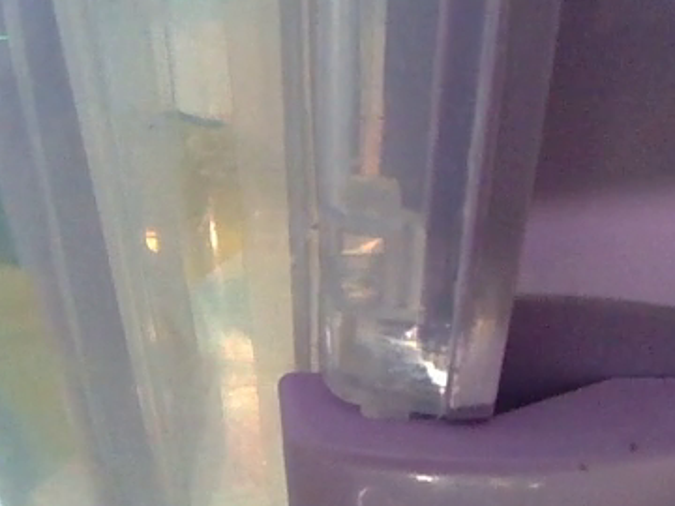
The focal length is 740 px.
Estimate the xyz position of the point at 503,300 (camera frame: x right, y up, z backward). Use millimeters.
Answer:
(16, -5, -69)

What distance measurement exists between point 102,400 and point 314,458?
1.75 inches

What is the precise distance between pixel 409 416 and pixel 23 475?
0.075 metres

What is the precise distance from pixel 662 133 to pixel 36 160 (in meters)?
0.068

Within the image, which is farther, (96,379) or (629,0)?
(96,379)

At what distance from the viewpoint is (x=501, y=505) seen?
0.068 m

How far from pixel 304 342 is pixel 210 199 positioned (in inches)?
0.77

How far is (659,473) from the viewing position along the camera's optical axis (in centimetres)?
6.8

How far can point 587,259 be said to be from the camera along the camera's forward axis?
7.0cm

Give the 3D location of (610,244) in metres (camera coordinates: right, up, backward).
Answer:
(0.027, 0.001, -0.070)

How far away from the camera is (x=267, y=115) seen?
0.247 feet

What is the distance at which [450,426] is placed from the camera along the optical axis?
0.072 metres

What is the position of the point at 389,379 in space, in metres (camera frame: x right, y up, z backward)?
(0.005, -0.012, -0.072)

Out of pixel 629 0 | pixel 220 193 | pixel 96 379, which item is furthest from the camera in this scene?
pixel 96 379

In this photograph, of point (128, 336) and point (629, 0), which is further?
point (128, 336)

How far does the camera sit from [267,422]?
93 millimetres

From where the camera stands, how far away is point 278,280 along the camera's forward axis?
8.3cm

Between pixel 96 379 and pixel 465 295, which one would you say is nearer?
pixel 465 295

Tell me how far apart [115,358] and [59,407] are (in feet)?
0.063

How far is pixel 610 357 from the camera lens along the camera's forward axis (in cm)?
7.5

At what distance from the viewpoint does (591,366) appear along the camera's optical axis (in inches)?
2.99

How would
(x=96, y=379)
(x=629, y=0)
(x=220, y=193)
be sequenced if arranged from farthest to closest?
(x=96, y=379), (x=220, y=193), (x=629, y=0)

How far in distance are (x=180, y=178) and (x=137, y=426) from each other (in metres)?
0.040
